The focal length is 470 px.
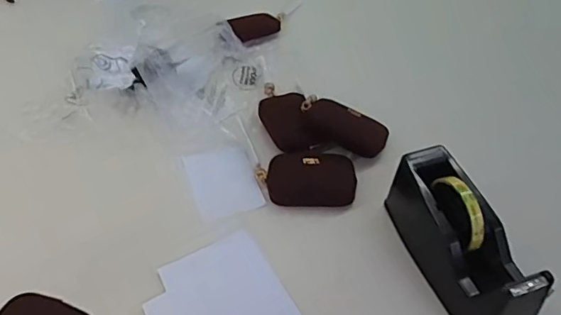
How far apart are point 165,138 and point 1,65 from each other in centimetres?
35.6

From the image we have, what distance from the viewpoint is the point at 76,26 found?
0.887 meters

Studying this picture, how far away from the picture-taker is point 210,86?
2.468ft

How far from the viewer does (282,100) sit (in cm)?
70.4

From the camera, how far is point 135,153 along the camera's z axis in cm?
69.6

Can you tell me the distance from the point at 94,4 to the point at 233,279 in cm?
70.2

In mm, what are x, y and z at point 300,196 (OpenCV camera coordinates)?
(26, 50, 603)

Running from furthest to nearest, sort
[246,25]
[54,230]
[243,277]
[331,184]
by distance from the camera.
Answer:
[246,25] → [54,230] → [331,184] → [243,277]

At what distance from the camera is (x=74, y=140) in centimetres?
69.5

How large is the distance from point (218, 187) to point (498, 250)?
350 millimetres

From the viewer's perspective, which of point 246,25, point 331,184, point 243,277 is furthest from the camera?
point 246,25

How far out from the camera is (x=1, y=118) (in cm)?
70.1

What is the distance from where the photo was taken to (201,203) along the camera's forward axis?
2.068ft

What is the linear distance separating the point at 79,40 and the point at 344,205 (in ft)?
1.899

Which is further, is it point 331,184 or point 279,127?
point 279,127

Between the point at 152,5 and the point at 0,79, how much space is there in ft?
1.001

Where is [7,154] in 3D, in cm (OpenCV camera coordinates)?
(-38.8, -0.5, 67.5)

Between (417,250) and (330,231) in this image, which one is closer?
(417,250)

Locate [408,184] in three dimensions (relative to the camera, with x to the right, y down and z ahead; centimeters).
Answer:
(14.4, 3.1, 53.3)

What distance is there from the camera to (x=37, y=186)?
67.8 centimetres

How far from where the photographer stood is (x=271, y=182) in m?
0.617

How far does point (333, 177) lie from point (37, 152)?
1.396ft

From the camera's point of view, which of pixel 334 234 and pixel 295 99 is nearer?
pixel 334 234
